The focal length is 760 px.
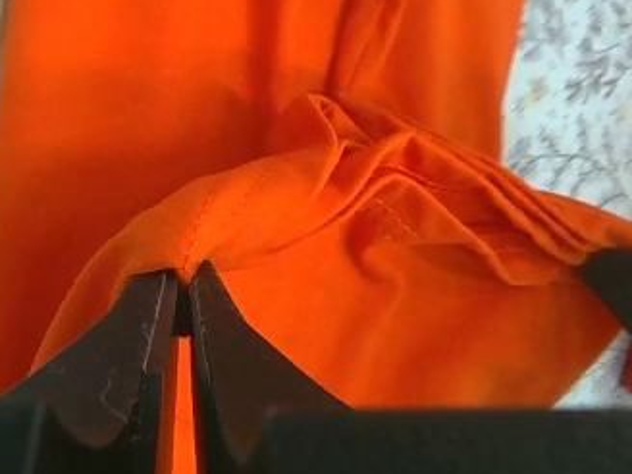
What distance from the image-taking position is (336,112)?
0.685 feet

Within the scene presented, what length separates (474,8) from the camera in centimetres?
27.6

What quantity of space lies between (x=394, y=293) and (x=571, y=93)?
19.2cm

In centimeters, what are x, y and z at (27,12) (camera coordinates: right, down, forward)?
(-6.7, -5.3, 16.6)

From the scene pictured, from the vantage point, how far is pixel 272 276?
8.57 inches

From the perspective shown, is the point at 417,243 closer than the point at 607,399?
Yes

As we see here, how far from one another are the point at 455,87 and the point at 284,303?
106mm

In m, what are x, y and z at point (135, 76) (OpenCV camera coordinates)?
(-0.047, -0.042, 0.192)

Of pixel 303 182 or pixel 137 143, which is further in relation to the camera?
pixel 137 143

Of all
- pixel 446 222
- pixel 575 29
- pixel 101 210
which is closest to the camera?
pixel 101 210

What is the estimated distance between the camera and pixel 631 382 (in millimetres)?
495

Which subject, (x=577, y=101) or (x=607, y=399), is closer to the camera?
(x=577, y=101)

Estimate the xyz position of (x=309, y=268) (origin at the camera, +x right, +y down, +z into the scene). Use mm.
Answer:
(-3, 9, 228)

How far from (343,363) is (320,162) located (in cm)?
8.8

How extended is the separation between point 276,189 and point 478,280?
0.369ft

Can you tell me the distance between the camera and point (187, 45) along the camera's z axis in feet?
0.666

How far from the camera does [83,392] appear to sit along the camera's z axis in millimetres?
80

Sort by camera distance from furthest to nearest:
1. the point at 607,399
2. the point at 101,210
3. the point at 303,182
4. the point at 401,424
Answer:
the point at 607,399 > the point at 101,210 > the point at 303,182 > the point at 401,424

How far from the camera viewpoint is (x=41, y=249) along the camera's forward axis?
18.0 centimetres

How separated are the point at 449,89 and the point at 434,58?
0.055 feet

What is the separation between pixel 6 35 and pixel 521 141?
25.2cm

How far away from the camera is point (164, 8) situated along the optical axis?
195 millimetres

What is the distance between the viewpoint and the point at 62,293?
18.5cm
